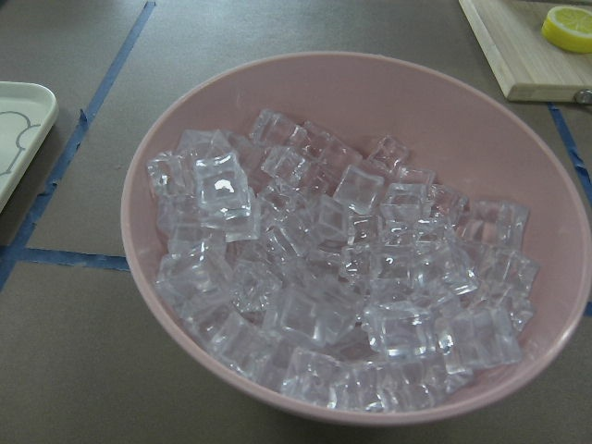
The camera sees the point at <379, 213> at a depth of 241 millimeters.
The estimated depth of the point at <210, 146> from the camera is 220 millimeters.
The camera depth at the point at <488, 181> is 247 millimeters.
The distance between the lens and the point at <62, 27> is 426 millimeters.
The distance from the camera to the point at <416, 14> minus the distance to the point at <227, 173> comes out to 265 millimeters.
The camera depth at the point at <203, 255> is 191 millimeters.
